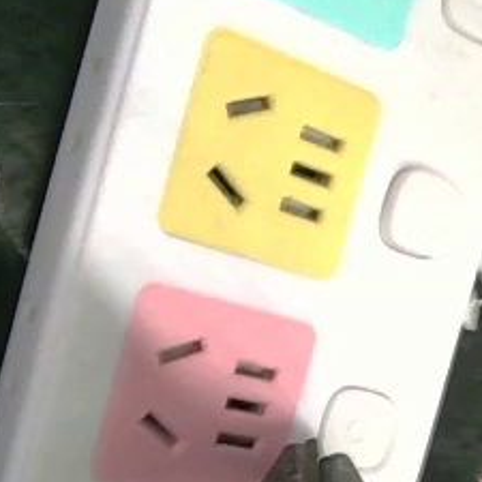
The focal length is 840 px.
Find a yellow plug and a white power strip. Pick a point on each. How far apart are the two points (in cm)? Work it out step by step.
Yellow plug: pixel (266, 178), depth: about 14.2 cm
White power strip: pixel (322, 11), depth: about 14.0 cm
Offset across the image: about 2.9 cm
Depth offset = 14.2 - 14.0 = 0.2 cm
Straight-line distance = sqrt(offset across the image^2 + depth offset^2) = sqrt(2.9^2 + 0.2^2) = 2.9 cm
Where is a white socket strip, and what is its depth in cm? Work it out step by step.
Pixel: (450, 86)
Edge pixels: (54, 172), (470, 284)
Size in the image = sqrt((470 - 54)^2 + (284 - 172)^2) = 431 px
True size: about 8.0 cm
Depth = focal length * true size / size in the image = 840 * 8.0 / 431 = 15.6 cm
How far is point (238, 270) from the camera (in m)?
0.14
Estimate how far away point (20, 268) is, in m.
0.15
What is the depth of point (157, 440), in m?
0.14
